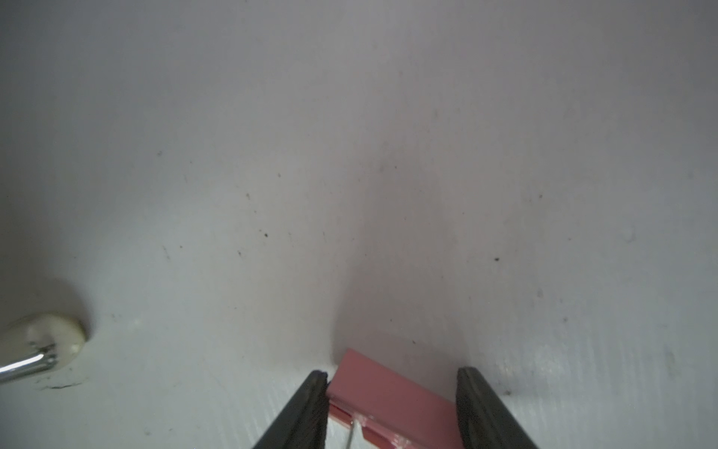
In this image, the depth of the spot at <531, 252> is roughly 8.7 cm.
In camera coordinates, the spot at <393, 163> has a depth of 9.1 cm.
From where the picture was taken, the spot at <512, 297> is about 9.0 cm away.
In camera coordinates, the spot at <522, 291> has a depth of 9.0 cm.
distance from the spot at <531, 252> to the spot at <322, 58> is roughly 9.7 cm
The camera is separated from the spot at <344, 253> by 9.8 cm.
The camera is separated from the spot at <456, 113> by 8.6 cm.
